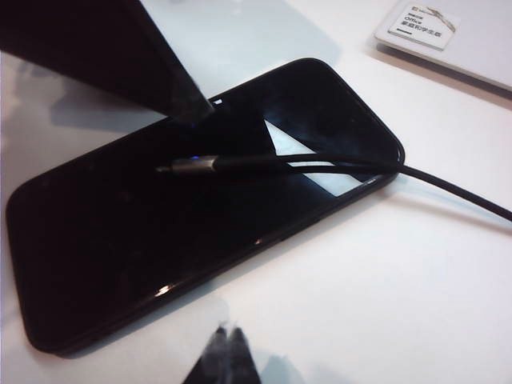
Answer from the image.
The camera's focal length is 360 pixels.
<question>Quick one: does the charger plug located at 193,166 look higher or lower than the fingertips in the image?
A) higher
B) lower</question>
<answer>A</answer>
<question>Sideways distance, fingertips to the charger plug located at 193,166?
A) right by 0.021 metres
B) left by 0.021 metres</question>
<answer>B</answer>
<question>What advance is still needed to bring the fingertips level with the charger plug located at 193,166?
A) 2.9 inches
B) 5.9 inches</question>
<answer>A</answer>
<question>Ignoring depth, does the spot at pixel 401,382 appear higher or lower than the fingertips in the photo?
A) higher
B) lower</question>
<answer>B</answer>
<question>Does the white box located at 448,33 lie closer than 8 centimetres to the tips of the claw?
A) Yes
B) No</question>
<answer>B</answer>
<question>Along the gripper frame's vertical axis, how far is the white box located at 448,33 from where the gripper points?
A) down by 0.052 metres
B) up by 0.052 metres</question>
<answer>B</answer>
